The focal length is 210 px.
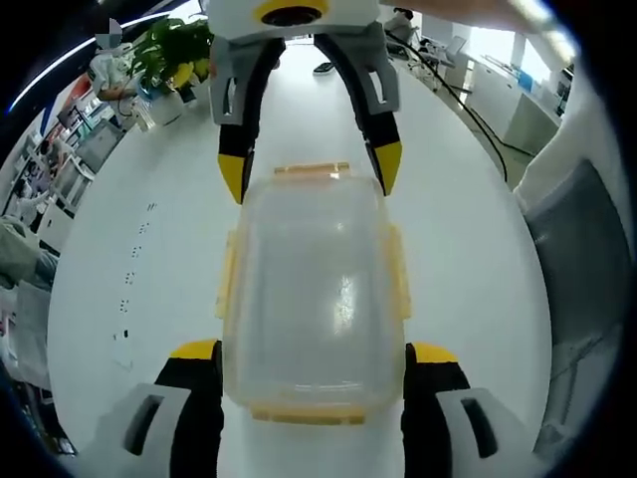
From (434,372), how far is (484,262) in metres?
0.190

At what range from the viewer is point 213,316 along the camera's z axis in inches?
7.52

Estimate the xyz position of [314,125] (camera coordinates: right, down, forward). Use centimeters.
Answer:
(-0.3, -20.5, 31.7)

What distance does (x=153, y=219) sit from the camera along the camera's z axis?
26.6cm

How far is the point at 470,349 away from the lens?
149mm

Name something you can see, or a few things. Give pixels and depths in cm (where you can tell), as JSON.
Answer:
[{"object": "clear container", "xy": [310, 289]}, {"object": "white table", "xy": [158, 250], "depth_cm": 23.7}]

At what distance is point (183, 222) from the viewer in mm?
252

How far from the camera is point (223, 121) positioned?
0.112 m

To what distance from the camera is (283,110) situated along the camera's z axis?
35.9cm

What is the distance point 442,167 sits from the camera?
0.829 ft

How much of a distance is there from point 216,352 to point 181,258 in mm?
188

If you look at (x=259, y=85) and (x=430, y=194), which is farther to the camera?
(x=430, y=194)

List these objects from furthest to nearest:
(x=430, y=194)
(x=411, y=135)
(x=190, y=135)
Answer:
1. (x=190, y=135)
2. (x=411, y=135)
3. (x=430, y=194)

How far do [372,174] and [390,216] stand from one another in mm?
67

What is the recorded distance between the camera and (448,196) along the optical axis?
0.229m

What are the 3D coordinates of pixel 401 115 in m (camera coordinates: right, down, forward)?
(0.164, -0.252, 0.322)

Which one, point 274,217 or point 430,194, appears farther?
point 430,194
